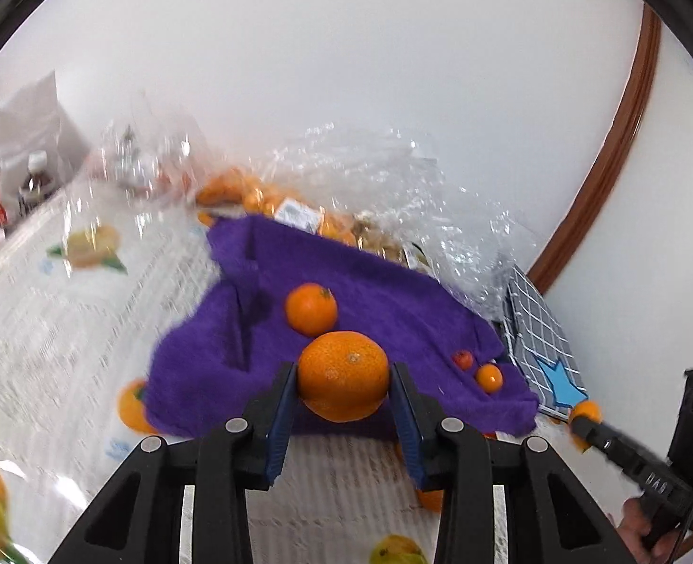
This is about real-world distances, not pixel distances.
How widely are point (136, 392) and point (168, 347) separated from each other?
39 millimetres

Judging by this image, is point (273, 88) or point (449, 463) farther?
point (273, 88)

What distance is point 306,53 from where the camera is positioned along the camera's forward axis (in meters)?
0.34

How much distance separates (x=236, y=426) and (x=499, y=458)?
7.9cm

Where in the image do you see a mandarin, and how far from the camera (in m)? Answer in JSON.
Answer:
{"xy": [343, 374], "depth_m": 0.105}

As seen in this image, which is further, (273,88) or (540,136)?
(540,136)

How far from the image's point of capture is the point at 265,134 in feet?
1.34

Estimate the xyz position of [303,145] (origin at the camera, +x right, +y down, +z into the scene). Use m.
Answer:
(-0.061, -0.196, 0.384)

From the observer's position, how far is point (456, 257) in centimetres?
42.7

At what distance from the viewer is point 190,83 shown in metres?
0.33

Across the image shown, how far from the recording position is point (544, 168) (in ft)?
1.72

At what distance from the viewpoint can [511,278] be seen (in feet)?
1.56

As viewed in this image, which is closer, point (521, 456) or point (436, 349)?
point (521, 456)

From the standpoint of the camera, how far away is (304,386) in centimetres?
10.8

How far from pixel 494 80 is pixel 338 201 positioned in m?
0.39

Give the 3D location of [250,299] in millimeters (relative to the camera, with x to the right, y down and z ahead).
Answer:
(-69, 12, 203)

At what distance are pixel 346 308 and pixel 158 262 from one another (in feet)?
0.62

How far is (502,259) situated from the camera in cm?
40.1
